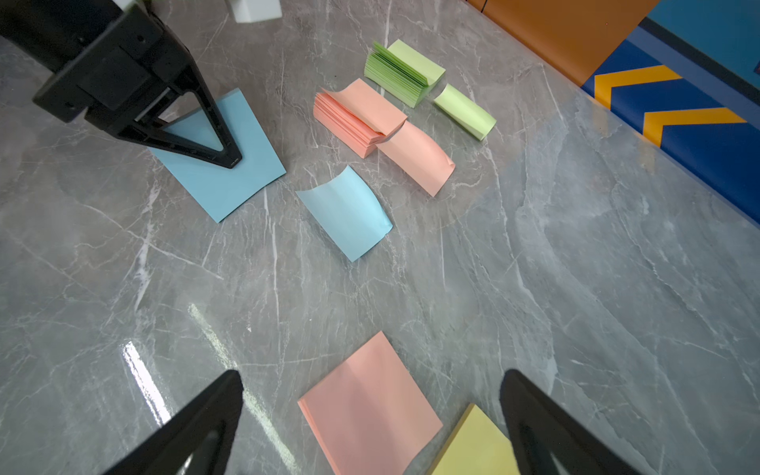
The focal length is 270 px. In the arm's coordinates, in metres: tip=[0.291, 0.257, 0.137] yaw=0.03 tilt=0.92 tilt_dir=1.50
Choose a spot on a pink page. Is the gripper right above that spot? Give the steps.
Pink page: pixel (417, 158)
Spot straight below the gripper: (353, 375)
Error right in the picture ~ 0.065 m
Error up in the picture ~ 0.201 m
Picture right, in the arm's axes = (cos(yaw), sin(yaw)) = (cos(0.03), sin(0.03)) = (1.000, 0.030)
Picture up, in the arm's axes = (-sin(yaw), cos(yaw)) = (-0.030, 1.000)
Move = error right * picture right + error up * picture up = 0.065 * (1.000, 0.030) + 0.201 * (-0.030, 1.000) = (0.059, 0.203) m
Target = tip + move = (0.291, 0.257) + (0.059, 0.203) = (0.350, 0.460) m
Length of the move = sqrt(0.059**2 + 0.203**2) = 0.211 m
Lined up (within 0.02 m)? 0.211 >= 0.02, so no
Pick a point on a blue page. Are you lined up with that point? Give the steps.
Blue page: pixel (346, 212)
Spot straight below the gripper: (353, 375)
Error right in the picture ~ -0.011 m
Error up in the picture ~ 0.130 m
Picture right, in the arm's axes = (cos(yaw), sin(yaw)) = (cos(0.03), sin(0.03)) = (1.000, 0.030)
Picture up, in the arm's axes = (-sin(yaw), cos(yaw)) = (-0.030, 1.000)
Move = error right * picture right + error up * picture up = -0.011 * (1.000, 0.030) + 0.130 * (-0.030, 1.000) = (-0.015, 0.130) m
Target = tip + move = (0.291, 0.257) + (-0.015, 0.130) = (0.276, 0.387) m
Length of the move = sqrt((-0.015)**2 + 0.130**2) = 0.131 m
Lined up (within 0.02 m)? 0.131 >= 0.02, so no
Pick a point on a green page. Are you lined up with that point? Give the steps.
Green page: pixel (466, 111)
Spot straight below the gripper: (353, 375)
Error right in the picture ~ 0.124 m
Error up in the picture ~ 0.259 m
Picture right, in the arm's axes = (cos(yaw), sin(yaw)) = (cos(0.03), sin(0.03)) = (1.000, 0.030)
Picture up, in the arm's axes = (-sin(yaw), cos(yaw)) = (-0.030, 1.000)
Move = error right * picture right + error up * picture up = 0.124 * (1.000, 0.030) + 0.259 * (-0.030, 1.000) = (0.116, 0.263) m
Target = tip + move = (0.291, 0.257) + (0.116, 0.263) = (0.407, 0.520) m
Length of the move = sqrt(0.116**2 + 0.263**2) = 0.287 m
Lined up (within 0.02 m)? 0.287 >= 0.02, so no
